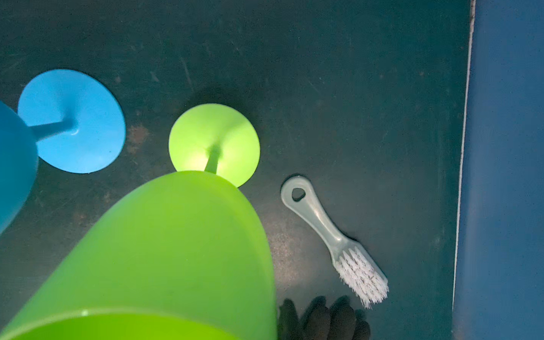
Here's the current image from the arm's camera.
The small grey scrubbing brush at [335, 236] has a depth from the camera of 259 millimeters.
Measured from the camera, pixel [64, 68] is 191 millimeters away.
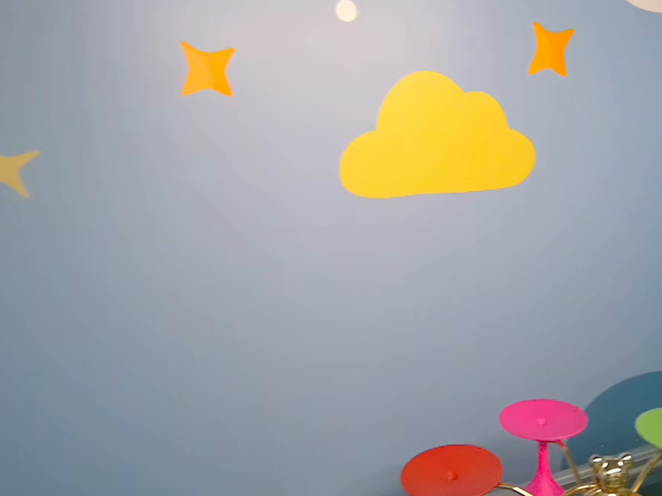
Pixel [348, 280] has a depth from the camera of 598 millimeters.
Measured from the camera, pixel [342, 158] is 581 millimeters away.
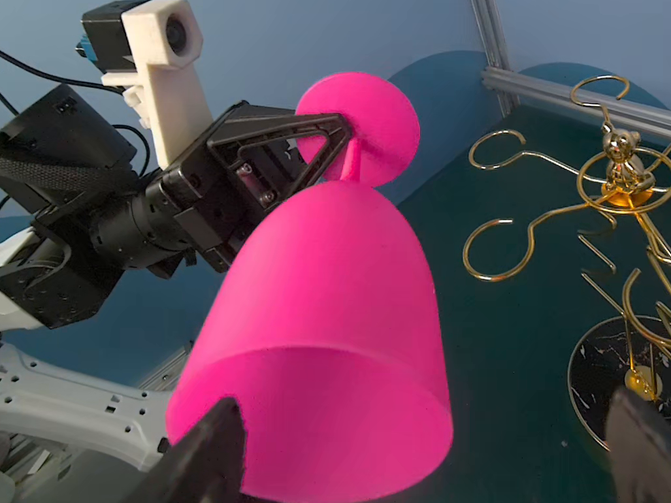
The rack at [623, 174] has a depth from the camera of 272 millimeters.
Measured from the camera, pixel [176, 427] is 150 millimeters away.
